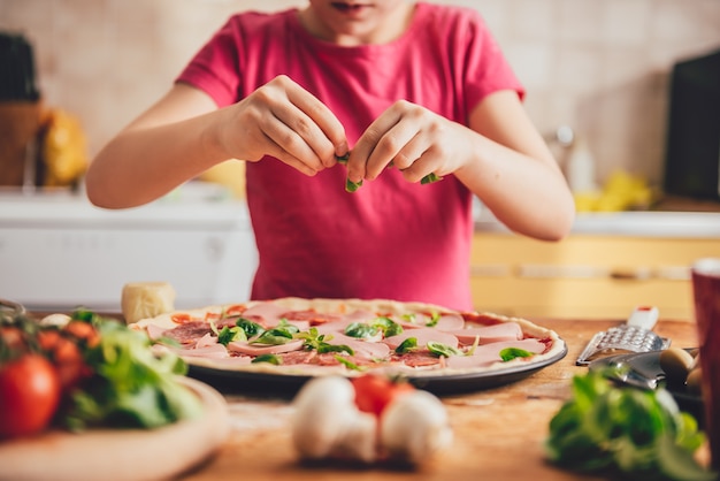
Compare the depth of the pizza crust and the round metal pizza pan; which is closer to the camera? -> The round metal pizza pan
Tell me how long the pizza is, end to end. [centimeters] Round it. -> 33 cm
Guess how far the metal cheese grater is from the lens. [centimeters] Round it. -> 102 cm
